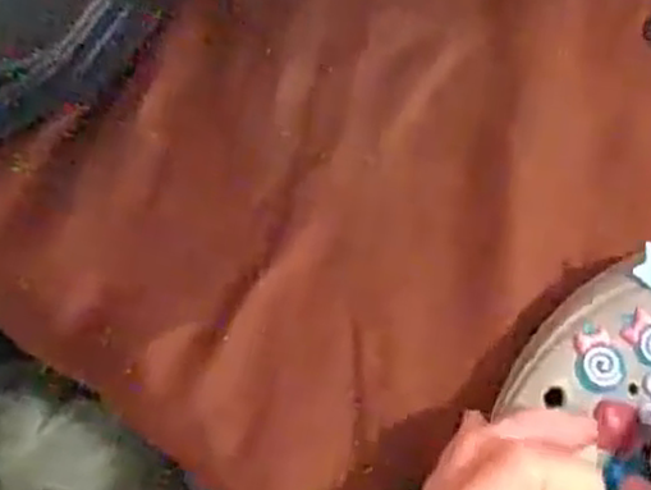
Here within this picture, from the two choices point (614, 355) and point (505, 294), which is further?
point (505, 294)

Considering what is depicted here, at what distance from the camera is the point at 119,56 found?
0.45 m

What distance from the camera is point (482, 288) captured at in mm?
402

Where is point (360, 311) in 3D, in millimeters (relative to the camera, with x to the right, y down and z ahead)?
(16, 30, 398)

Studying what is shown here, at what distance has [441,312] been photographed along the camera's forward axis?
39.8 centimetres

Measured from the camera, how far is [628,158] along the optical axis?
41.7 centimetres

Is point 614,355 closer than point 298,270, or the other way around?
point 614,355

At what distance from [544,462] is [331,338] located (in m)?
0.13

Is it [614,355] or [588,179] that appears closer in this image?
[614,355]

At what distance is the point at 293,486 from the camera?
380mm

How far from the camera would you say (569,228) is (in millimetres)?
409

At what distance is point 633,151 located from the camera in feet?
1.37

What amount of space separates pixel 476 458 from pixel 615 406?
2.88 inches

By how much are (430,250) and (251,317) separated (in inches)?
3.45

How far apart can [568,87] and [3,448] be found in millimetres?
649

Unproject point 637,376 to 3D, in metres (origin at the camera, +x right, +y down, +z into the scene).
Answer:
(0.120, 0.051, 0.336)

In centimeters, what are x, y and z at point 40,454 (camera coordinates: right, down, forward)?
(-26.8, 19.8, 87.2)

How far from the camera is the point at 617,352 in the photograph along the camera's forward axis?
332mm

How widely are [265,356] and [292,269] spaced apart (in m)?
0.04

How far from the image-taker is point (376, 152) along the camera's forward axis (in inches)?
17.46

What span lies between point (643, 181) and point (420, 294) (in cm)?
11.9
